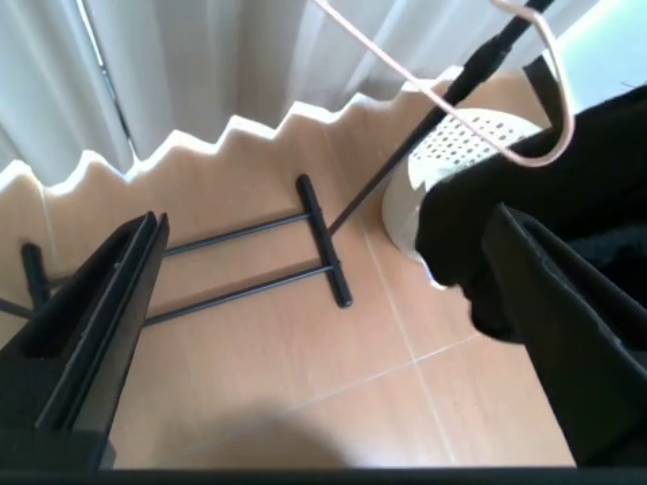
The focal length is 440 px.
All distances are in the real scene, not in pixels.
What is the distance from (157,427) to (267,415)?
0.27 meters

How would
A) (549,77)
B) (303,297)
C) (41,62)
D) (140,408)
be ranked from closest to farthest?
(41,62) < (140,408) < (303,297) < (549,77)

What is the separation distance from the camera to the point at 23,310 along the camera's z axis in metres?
0.90

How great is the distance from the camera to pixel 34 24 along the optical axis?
2.318ft

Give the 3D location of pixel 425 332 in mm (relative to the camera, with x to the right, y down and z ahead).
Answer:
(291, 258, 1304)

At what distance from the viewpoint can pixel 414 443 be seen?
1.20m

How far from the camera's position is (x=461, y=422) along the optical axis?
1252mm

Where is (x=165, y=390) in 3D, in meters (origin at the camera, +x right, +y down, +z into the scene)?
(-0.398, 0.370, 1.086)

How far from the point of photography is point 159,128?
112.2 cm

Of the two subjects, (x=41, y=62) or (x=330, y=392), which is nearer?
(x=41, y=62)

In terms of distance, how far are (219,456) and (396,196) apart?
0.81 meters

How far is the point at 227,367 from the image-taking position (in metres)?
1.14

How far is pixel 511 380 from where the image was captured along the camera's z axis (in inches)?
52.29

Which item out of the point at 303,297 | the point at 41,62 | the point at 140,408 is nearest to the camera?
the point at 41,62

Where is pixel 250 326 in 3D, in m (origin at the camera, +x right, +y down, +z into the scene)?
(-0.199, 0.226, 1.184)

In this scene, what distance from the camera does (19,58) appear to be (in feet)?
2.47

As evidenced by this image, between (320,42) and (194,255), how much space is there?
0.64 metres

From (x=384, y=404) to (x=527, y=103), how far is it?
1.18 meters

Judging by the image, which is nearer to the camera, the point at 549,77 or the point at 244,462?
the point at 244,462

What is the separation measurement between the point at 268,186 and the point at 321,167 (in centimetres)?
17.9

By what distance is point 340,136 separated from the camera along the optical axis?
1.42 meters

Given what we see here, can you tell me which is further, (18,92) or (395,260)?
(395,260)

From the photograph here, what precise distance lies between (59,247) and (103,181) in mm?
213
